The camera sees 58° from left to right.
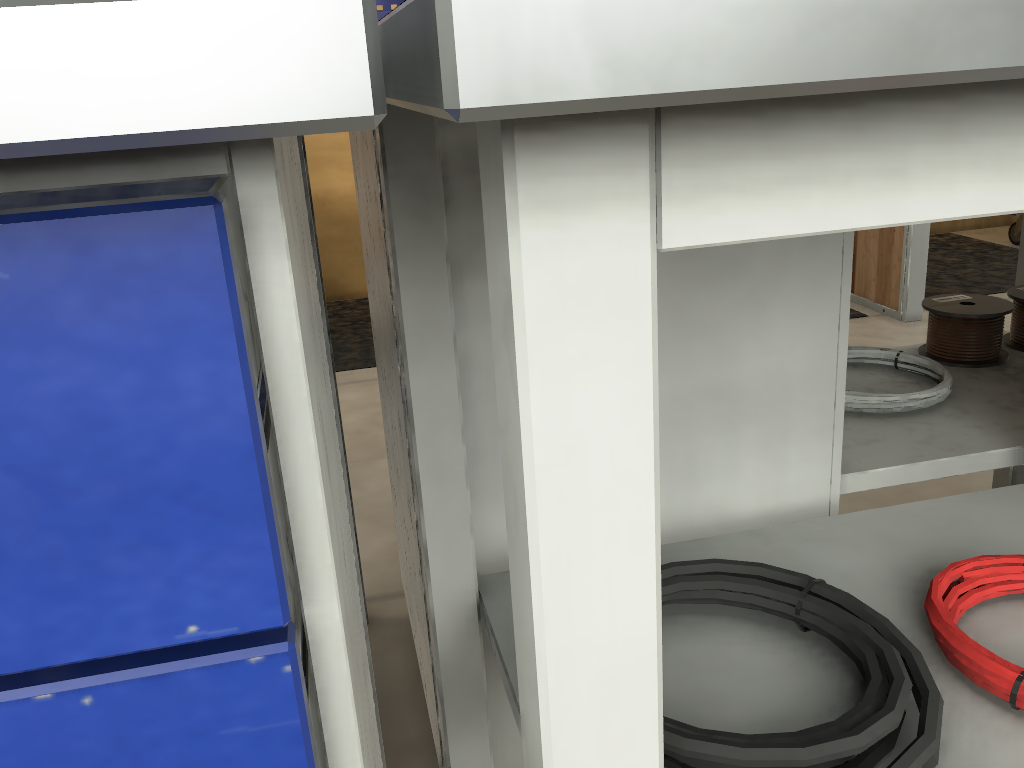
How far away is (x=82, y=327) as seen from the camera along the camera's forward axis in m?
0.231

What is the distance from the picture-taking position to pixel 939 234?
13.577 ft

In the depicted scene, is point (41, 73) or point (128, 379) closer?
point (41, 73)

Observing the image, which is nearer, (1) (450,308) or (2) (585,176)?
(2) (585,176)

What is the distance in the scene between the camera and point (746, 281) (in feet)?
3.032

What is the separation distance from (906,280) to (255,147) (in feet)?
9.617

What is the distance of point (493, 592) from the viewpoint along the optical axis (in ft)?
2.788

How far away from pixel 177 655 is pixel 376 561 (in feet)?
4.767

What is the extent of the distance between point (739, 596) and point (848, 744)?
0.671ft

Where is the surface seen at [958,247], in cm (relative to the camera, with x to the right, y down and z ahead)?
(186.4, -57.0, 386.0)

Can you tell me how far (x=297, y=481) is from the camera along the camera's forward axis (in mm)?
275

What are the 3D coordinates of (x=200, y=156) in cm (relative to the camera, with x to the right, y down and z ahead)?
(-8.1, -5.9, 24.2)

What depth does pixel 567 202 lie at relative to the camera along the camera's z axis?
264 millimetres

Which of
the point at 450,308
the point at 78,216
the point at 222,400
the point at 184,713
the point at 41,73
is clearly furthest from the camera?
the point at 450,308

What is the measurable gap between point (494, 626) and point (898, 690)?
0.327 metres

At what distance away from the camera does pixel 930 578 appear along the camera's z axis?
2.706 ft

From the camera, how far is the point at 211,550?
256 mm

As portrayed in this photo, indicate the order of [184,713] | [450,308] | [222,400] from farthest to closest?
[450,308]
[184,713]
[222,400]

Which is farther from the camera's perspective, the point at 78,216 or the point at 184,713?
the point at 184,713

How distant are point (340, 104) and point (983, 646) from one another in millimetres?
725

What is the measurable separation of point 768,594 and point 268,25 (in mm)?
682

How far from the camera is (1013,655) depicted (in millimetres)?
715

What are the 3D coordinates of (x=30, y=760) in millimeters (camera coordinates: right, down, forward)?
(-138, 108, 264)
